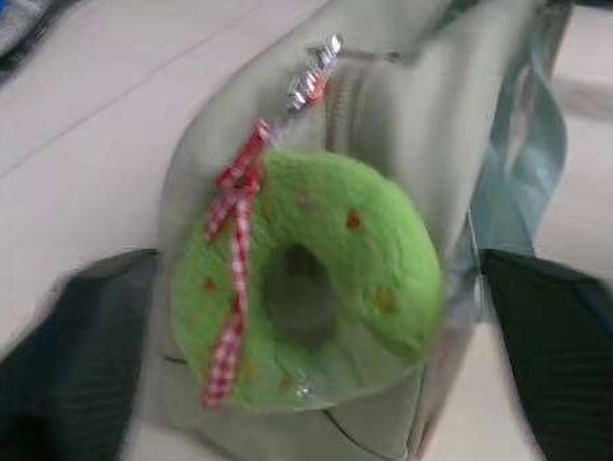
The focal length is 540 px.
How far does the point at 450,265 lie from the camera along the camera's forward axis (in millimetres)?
116

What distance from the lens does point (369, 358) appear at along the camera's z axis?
0.340 feet

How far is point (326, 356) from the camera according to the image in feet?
0.363

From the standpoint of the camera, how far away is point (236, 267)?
11.0 centimetres

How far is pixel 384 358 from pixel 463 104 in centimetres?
6.1

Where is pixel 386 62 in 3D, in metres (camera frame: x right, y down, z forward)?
(0.019, -0.040, 0.128)

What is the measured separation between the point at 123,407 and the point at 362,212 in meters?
0.053

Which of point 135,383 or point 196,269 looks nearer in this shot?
point 135,383

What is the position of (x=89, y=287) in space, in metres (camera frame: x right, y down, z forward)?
(-0.031, 0.008, 0.075)

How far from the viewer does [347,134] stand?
12.4cm

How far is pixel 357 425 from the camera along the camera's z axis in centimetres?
14.6

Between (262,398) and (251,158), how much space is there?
52mm

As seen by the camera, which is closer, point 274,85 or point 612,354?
point 612,354

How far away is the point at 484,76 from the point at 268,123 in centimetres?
5.4

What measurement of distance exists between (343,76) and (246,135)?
0.027m

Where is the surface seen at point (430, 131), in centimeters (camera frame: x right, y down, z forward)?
(2.7, -2.2, 11.9)

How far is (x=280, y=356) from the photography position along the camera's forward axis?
11.4 centimetres

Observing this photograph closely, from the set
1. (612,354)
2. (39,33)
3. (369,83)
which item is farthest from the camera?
(39,33)

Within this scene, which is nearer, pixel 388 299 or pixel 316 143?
pixel 388 299

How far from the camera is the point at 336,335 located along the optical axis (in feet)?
0.355

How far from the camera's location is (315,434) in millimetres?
160

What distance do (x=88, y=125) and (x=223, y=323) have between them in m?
0.311

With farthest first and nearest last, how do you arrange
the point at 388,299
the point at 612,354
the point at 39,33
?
the point at 39,33, the point at 388,299, the point at 612,354
